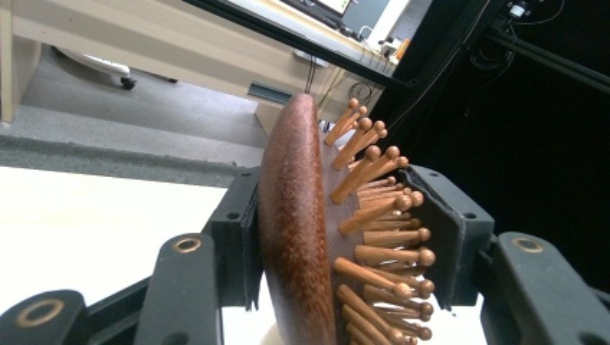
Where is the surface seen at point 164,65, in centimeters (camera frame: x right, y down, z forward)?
(-54.0, -41.1, 118.9)

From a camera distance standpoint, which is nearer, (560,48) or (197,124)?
(560,48)

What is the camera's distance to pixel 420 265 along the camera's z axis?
0.089 metres

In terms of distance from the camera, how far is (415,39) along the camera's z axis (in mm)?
1197

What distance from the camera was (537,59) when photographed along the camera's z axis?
1.053 metres

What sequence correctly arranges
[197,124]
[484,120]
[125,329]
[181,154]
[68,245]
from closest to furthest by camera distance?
[125,329] < [68,245] < [484,120] < [181,154] < [197,124]

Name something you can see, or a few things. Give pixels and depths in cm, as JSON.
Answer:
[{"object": "bristle pins", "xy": [381, 216], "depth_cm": 9.3}]

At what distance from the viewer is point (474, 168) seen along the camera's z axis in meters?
1.288

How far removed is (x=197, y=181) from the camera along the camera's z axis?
1.308 metres

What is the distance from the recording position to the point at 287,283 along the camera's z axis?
0.227ft

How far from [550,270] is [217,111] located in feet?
6.333

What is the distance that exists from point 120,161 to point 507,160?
1.481 m

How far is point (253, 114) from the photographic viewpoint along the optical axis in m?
2.059

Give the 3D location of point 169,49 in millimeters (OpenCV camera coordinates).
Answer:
(-508, -458, 1155)

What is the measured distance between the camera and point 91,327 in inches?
2.41

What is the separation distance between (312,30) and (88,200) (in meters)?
1.183

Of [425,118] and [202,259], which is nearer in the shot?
[202,259]

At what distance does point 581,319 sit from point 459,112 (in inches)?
58.03
